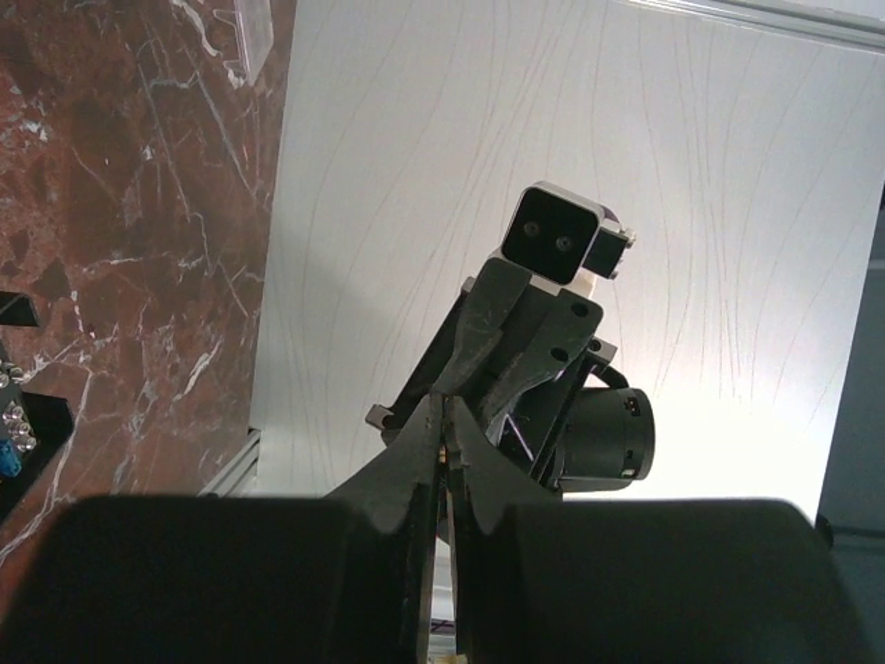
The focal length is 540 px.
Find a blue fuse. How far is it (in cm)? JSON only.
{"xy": [10, 462], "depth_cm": 22.4}
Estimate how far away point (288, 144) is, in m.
0.736
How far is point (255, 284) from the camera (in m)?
0.676
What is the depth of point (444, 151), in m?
0.768
